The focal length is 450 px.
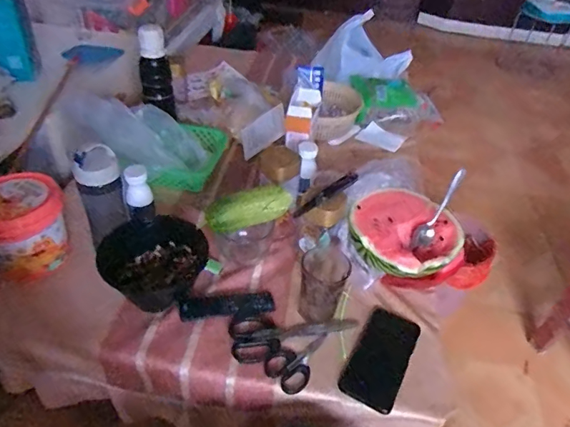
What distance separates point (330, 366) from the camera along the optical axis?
64.9 cm

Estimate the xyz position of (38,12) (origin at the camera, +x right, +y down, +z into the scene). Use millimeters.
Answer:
(-708, -578, 1266)

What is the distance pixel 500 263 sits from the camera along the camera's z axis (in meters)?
1.282

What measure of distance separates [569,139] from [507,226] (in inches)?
33.94

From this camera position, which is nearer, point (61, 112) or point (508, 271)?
point (61, 112)

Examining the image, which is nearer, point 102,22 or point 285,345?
point 285,345

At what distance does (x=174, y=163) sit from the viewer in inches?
36.04

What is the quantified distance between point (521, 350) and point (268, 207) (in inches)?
34.19

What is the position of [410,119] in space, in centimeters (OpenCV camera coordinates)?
(32.5, -24.4, 117.3)

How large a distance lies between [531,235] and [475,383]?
0.505 metres

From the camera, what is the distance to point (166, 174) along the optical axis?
88.3cm

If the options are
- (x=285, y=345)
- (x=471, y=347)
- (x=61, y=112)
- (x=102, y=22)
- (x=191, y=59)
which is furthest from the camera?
(x=191, y=59)

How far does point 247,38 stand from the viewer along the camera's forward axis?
209.3 cm

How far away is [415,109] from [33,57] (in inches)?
36.24

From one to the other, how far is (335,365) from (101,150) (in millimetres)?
467

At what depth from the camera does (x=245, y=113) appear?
105.8 centimetres

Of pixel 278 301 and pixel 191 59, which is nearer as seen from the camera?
pixel 278 301

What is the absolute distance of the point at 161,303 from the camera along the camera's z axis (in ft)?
2.265

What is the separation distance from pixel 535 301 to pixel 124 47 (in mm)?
1278

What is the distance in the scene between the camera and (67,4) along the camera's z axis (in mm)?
1281

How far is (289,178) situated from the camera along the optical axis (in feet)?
2.602

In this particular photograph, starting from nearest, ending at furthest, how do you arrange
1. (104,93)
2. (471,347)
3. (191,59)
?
(104,93)
(471,347)
(191,59)

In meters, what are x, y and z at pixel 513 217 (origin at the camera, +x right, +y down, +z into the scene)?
(0.681, 0.012, 1.365)
